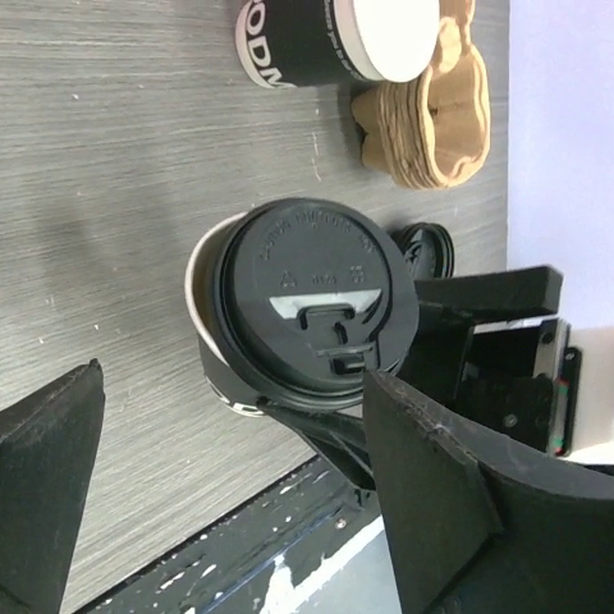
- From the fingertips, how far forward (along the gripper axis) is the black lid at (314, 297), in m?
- about 0.059 meters
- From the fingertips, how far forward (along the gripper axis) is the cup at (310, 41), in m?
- about 0.254 meters
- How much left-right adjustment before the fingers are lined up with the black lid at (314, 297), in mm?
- 31 millimeters to the right
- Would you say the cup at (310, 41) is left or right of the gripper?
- right
